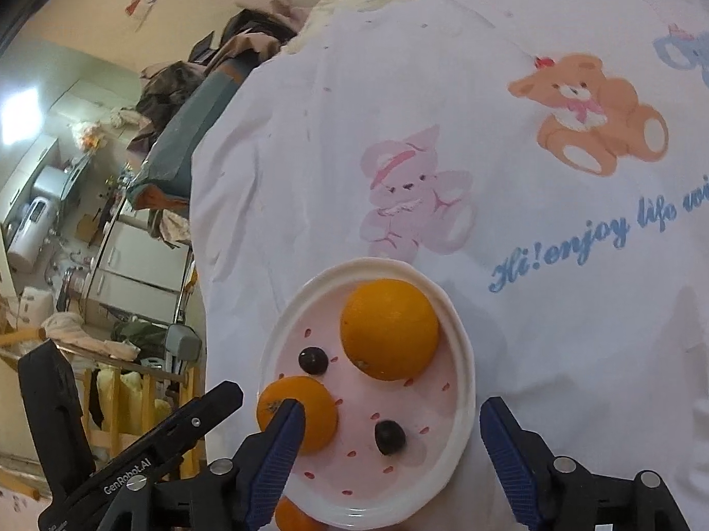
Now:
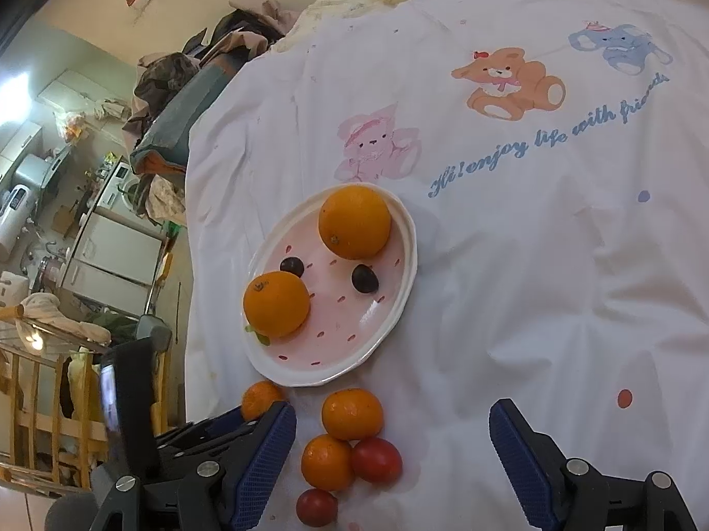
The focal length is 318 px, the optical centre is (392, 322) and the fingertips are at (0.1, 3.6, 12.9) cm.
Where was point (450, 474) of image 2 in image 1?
out of view
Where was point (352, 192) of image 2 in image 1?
[383, 294]
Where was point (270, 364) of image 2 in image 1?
[295, 483]
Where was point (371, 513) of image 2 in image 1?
out of view
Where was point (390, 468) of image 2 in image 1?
out of view
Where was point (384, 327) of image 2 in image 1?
[428, 484]
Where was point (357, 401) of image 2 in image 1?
out of view
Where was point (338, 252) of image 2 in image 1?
[369, 374]
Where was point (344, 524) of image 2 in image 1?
out of view
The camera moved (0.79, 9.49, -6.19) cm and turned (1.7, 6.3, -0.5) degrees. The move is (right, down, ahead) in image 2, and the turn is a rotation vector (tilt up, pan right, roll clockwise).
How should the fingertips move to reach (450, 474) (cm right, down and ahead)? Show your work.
In image 1: out of view, so can't triangulate
Estimated depth ≈ 17.5 cm
Right of the camera ≈ 3.5 cm
Down from the camera ≈ 9.3 cm
Offset = (right, down, depth) - fingertips = (3.5, 9.3, 17.5) - (0.1, 3.6, 12.9) = (3.4, 5.7, 4.6) cm
Between the fingers? no
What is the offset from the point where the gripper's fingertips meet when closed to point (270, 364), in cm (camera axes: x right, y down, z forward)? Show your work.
In image 1: (295, 483)
Lens distortion: too large to triangulate
Estimated depth ≈ 26.8 cm
Right of the camera ≈ -10.9 cm
Down from the camera ≈ 3.8 cm
Offset = (right, down, depth) - fingertips = (-10.9, 3.8, 26.8) - (0.1, 3.6, 12.9) = (-11.0, 0.2, 13.9) cm
Between the fingers? no
